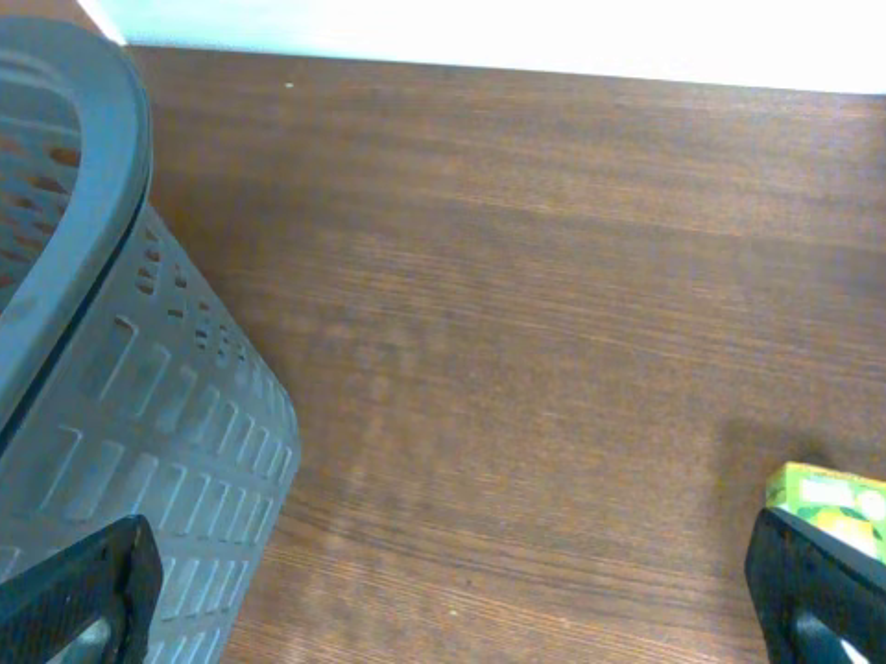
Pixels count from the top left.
1. How far must I translate sideways so my jaws align with the grey perforated basket at (80, 406)?
(1) right by 4.4in
(2) left by 4.4in
(2)
2. Align with the yellow-green pack at (844, 500): left or right?
(1) right
(2) left
(1)
3. Teleop check — nudging the hand 1.8in forward, would it still be short of the grey perforated basket at (80, 406)?
(1) Yes
(2) No
(1)
4. Along the gripper's pointing direction, would the yellow-green pack at (844, 500) lie beyond a 5.2in advance?
(1) No
(2) Yes
(2)
